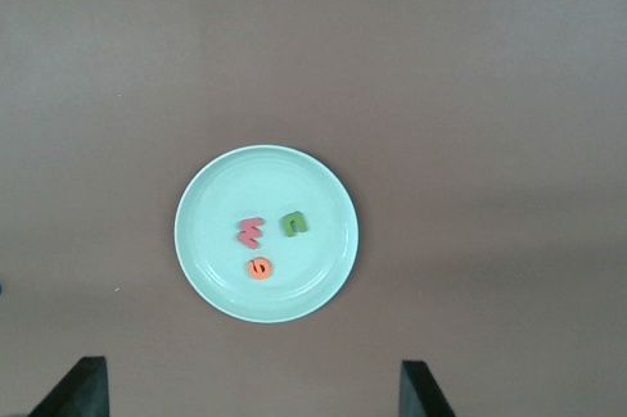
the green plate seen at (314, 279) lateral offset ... 4.0 centimetres to the right
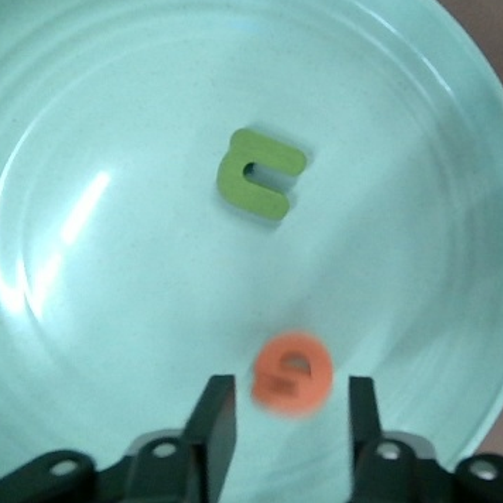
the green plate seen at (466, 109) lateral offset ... 5.2 centimetres to the right
